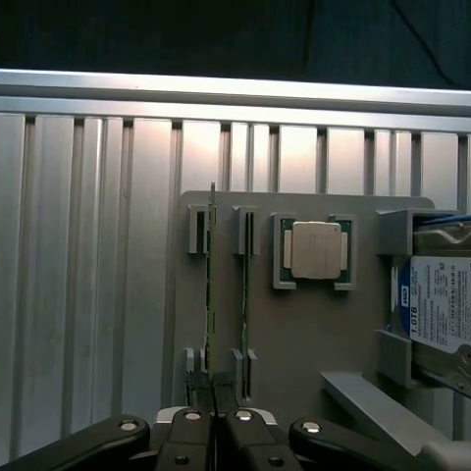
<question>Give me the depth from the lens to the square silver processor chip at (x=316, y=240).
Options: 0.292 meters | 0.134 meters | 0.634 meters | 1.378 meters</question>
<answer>0.292 meters</answer>
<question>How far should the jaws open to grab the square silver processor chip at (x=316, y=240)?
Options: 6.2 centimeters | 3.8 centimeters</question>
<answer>3.8 centimeters</answer>
